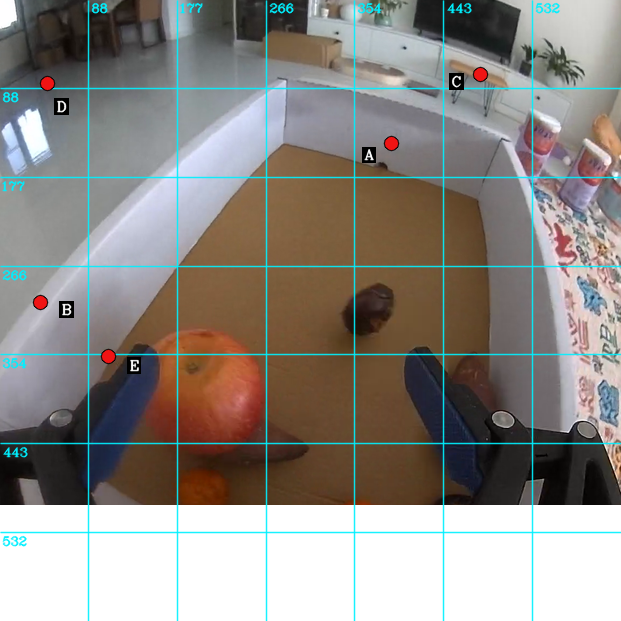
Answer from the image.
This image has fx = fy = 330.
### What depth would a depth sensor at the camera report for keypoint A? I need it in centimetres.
around 39 cm

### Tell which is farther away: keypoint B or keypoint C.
keypoint C

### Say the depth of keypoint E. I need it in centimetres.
around 21 cm

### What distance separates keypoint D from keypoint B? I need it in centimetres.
around 403 cm

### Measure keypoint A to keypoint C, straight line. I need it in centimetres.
around 237 cm

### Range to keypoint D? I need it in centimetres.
around 244 cm

